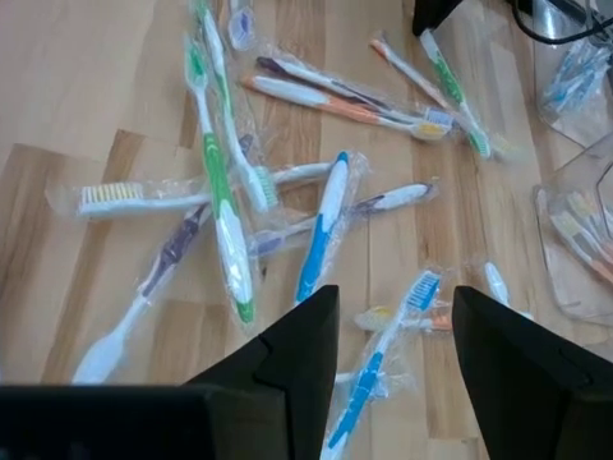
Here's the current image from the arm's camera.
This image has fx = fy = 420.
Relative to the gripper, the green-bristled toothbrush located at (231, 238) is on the left.
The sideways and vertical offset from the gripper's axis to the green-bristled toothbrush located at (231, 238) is 8.2 centimetres to the left and 3.0 centimetres down.
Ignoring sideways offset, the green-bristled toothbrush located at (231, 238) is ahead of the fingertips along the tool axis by 12.1 centimetres.
